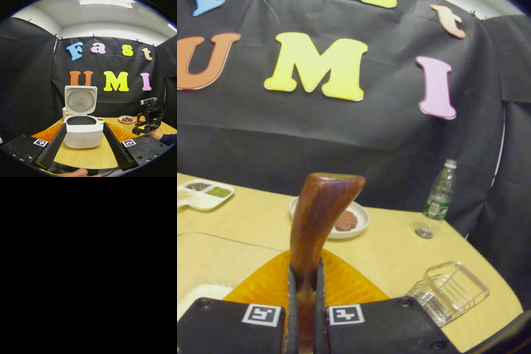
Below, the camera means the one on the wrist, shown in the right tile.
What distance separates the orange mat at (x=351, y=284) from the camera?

95 mm

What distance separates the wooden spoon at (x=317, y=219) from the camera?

91 mm

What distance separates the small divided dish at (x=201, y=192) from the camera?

425 mm

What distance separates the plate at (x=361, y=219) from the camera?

514 mm

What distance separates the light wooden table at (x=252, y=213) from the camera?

432 mm

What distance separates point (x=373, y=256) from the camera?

387 mm

